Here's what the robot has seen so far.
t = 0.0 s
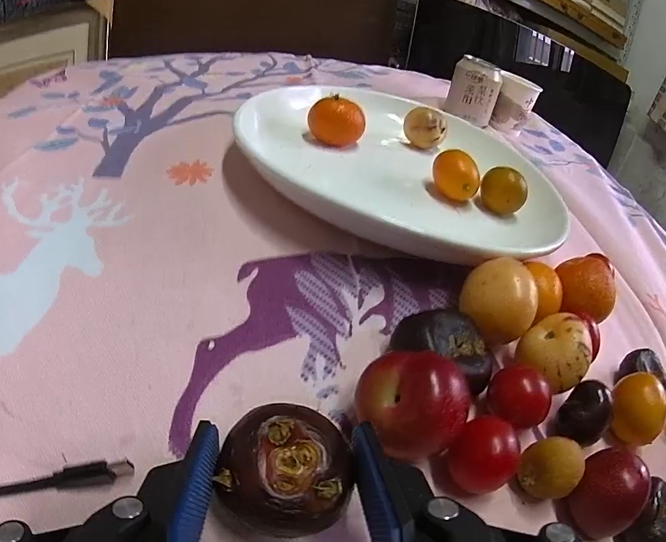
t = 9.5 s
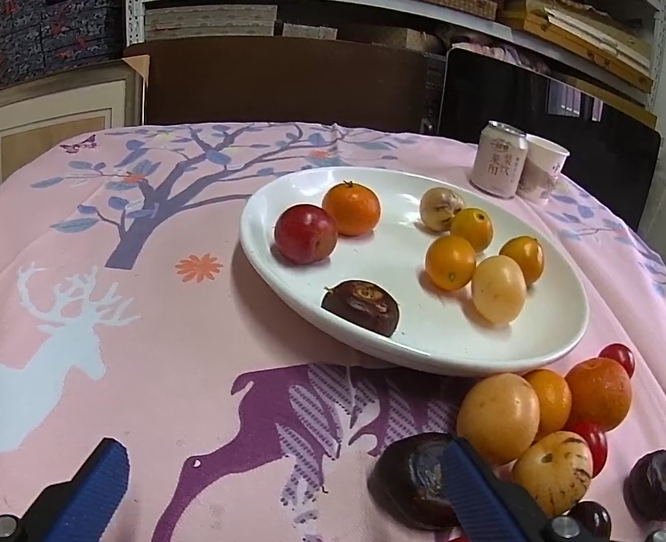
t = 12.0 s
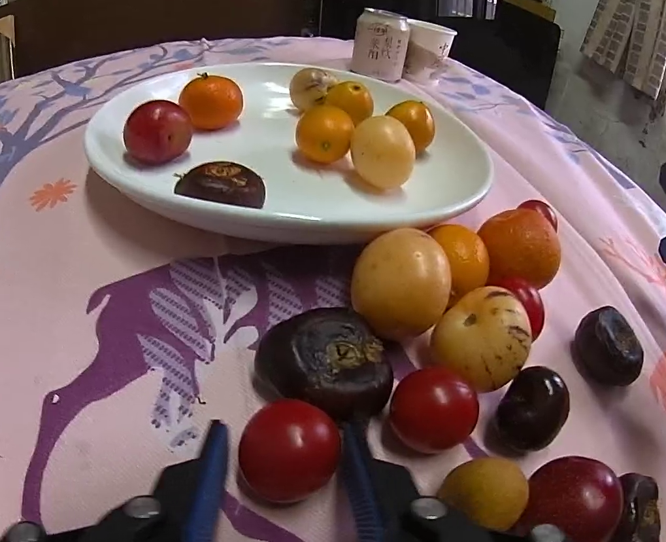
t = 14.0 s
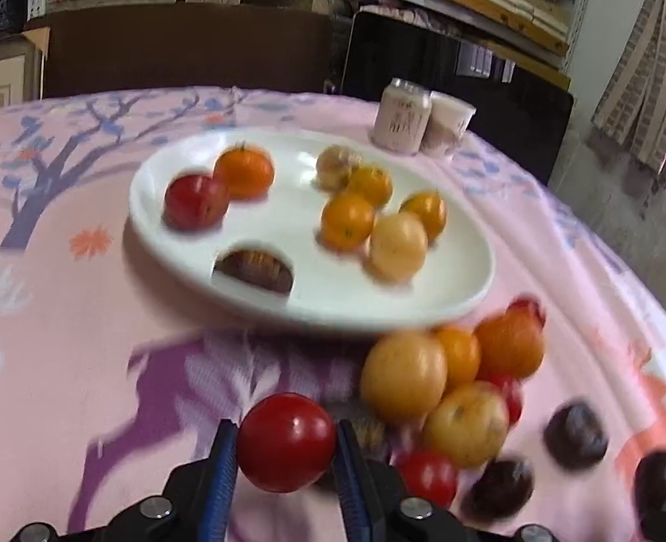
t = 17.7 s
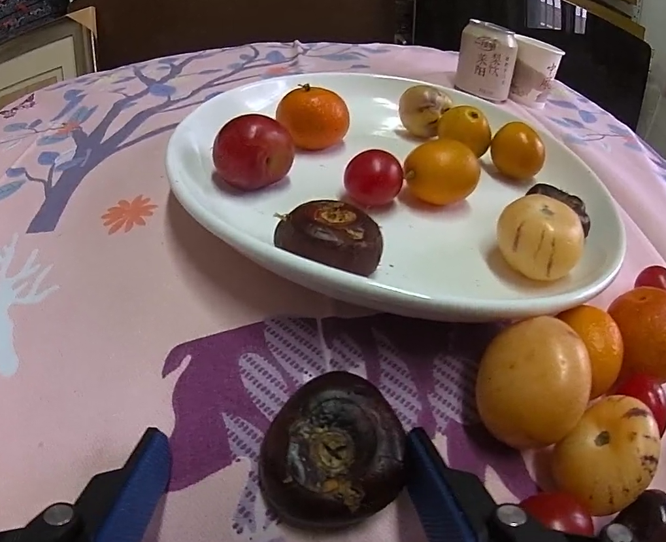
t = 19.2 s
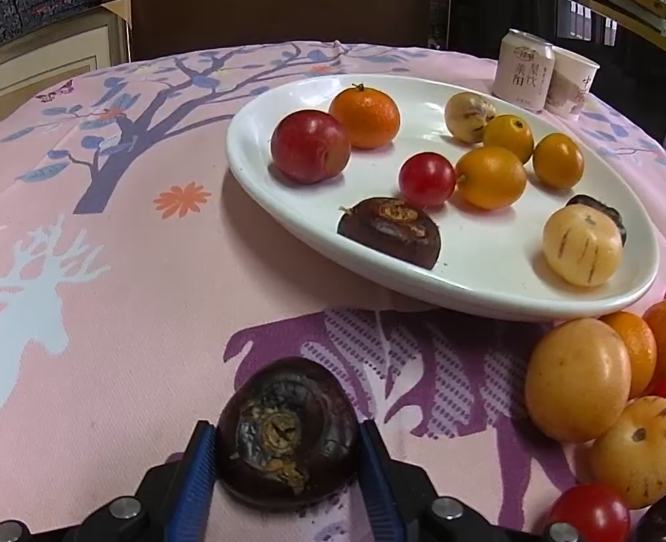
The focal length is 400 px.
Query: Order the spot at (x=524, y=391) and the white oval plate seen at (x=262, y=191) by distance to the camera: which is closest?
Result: The spot at (x=524, y=391).
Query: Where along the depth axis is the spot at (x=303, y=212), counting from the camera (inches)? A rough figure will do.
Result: About 8 inches.
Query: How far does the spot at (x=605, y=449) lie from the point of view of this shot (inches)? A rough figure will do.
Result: About 4 inches.
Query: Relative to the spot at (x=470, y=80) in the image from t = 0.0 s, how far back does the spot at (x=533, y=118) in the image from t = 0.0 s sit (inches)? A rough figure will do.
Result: About 6 inches.
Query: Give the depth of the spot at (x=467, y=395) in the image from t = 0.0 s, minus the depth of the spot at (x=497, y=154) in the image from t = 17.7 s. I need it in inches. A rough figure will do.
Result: -4 inches.
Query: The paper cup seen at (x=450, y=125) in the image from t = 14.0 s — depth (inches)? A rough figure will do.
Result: About 20 inches.
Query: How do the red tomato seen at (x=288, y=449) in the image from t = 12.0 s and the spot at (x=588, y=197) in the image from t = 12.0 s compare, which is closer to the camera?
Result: The red tomato seen at (x=288, y=449) in the image from t = 12.0 s.
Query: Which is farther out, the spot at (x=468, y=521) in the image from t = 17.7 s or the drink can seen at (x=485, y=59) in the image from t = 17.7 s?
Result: The drink can seen at (x=485, y=59) in the image from t = 17.7 s.
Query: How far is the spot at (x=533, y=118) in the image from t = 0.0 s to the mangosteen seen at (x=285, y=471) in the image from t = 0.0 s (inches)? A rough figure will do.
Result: About 28 inches.
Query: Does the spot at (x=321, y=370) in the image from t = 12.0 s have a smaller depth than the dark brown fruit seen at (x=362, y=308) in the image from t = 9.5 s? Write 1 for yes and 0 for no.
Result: 1
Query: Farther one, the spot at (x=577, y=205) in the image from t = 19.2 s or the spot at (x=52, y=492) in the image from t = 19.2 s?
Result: The spot at (x=577, y=205) in the image from t = 19.2 s.
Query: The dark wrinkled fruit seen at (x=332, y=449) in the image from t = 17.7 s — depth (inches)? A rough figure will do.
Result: About 4 inches.
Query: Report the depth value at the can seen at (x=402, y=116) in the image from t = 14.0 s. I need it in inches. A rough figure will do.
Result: About 19 inches.
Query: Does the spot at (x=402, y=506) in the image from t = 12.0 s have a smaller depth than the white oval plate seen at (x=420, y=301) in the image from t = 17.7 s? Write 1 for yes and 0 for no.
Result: 1
